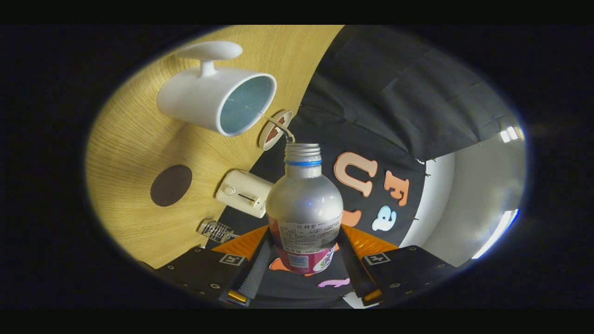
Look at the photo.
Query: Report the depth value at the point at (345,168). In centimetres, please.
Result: 94.3 cm
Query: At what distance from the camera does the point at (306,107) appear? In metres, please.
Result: 0.864 m
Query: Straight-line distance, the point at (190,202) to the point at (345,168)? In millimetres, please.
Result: 864 mm
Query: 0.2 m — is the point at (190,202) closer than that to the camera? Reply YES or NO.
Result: NO
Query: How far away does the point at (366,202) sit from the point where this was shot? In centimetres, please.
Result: 92.5 cm
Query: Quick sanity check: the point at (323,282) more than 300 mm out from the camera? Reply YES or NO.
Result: YES
